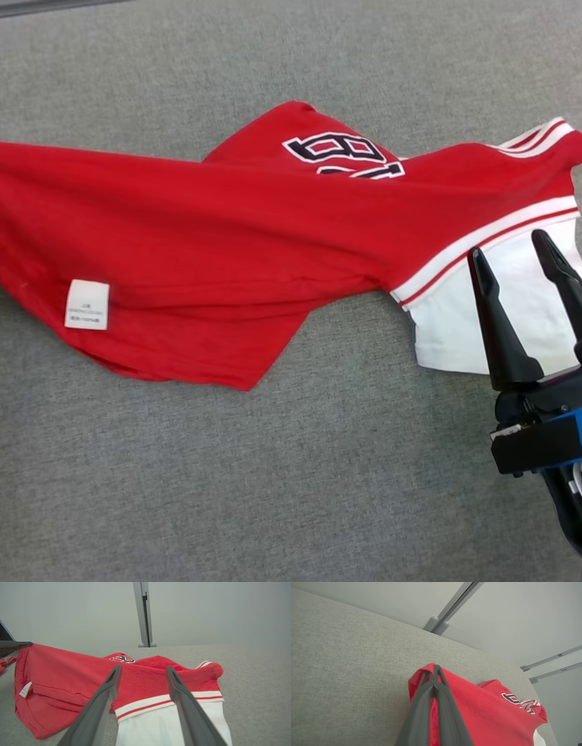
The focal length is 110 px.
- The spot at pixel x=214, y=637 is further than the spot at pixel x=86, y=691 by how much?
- About 38.4 cm
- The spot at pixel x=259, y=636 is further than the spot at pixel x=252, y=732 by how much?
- About 39.2 cm
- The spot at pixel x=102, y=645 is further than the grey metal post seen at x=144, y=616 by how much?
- About 12.1 cm
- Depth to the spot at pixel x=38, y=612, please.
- About 64.2 cm
